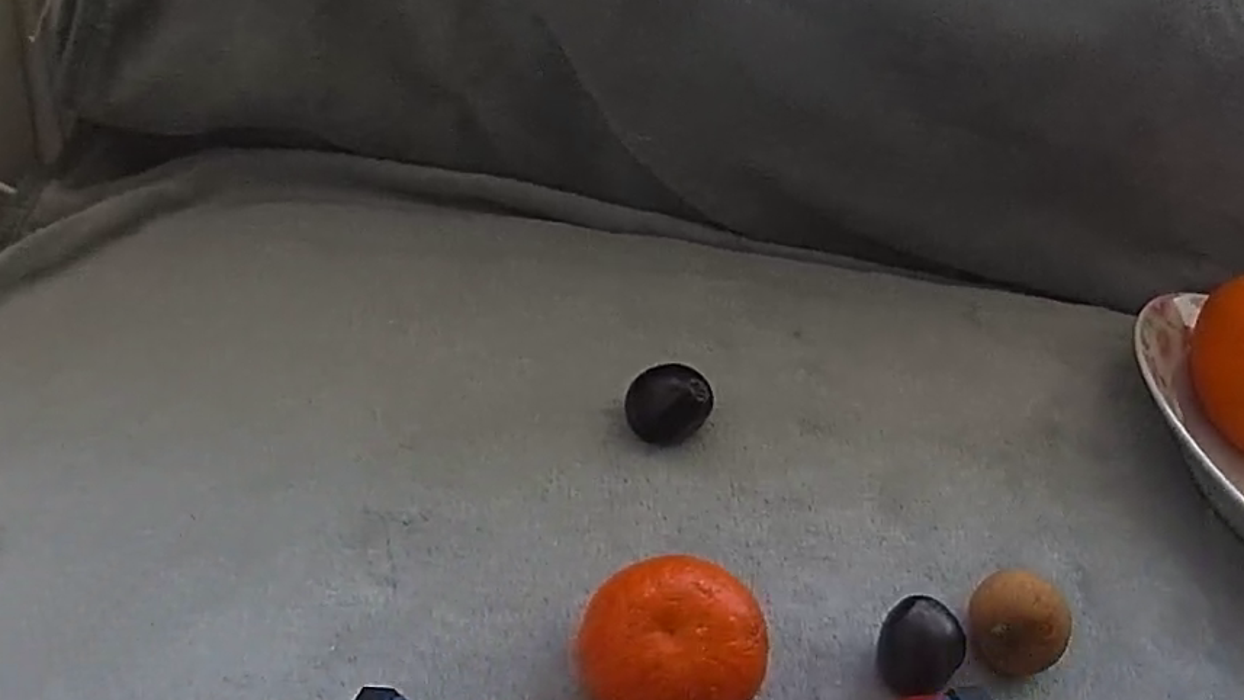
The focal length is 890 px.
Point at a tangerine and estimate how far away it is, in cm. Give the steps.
Pixel: (671, 648)
Opposite edges: (578, 625), (767, 672)
Apparent size = sqrt((767 - 578)**2 + (672 - 625)**2) = 195 px
Physical size ~ 4.1 cm
Distance = focal length * physical size / apparent size = 890 * 4.1 / 195 = 18.7 cm
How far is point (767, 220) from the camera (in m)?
0.343
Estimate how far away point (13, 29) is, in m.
0.246
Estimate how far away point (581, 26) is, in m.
0.277
